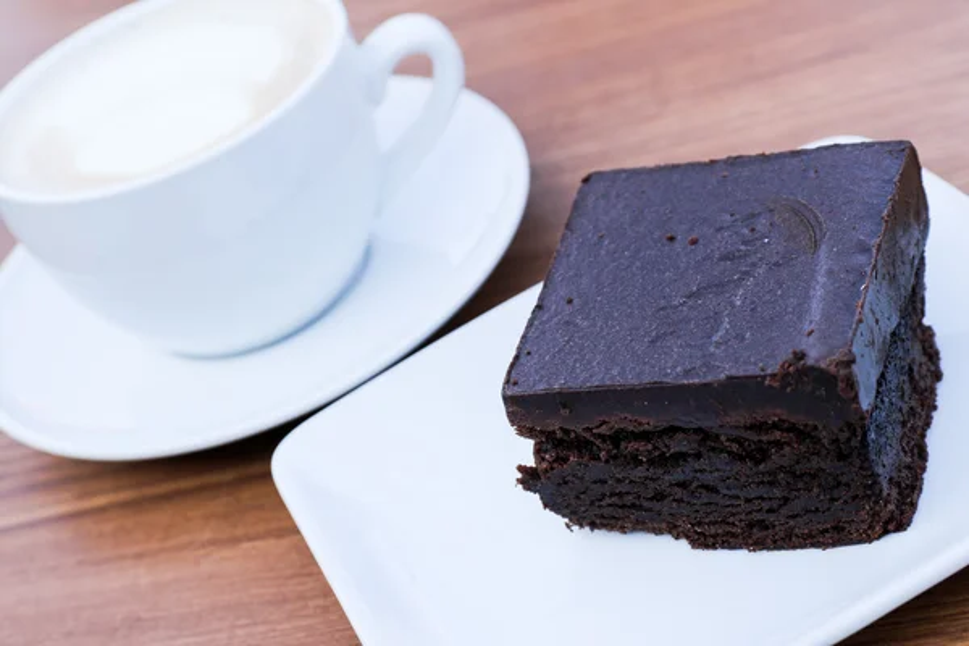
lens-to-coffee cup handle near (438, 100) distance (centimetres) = 41
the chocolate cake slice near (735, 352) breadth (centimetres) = 8
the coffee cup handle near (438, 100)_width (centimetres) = 2
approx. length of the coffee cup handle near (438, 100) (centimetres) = 4
